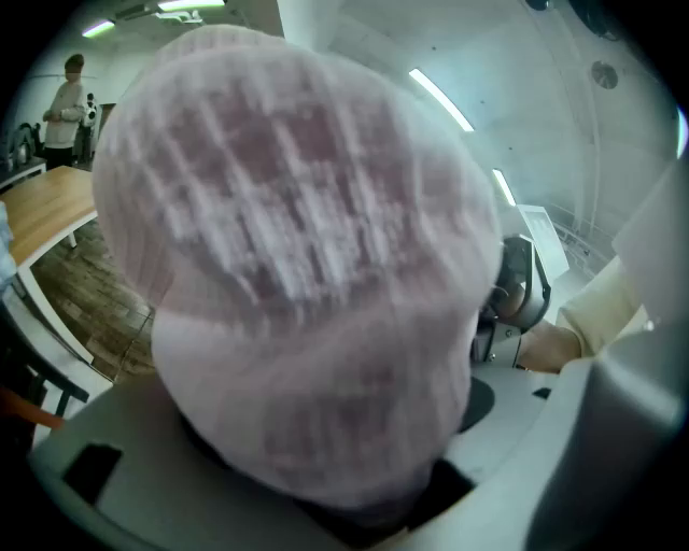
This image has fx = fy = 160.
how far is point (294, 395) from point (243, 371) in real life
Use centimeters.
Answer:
Roughly 2.7 cm in a straight line.
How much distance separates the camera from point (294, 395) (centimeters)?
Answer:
5.4 cm or so.
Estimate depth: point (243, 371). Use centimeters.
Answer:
6.1 cm, roughly.
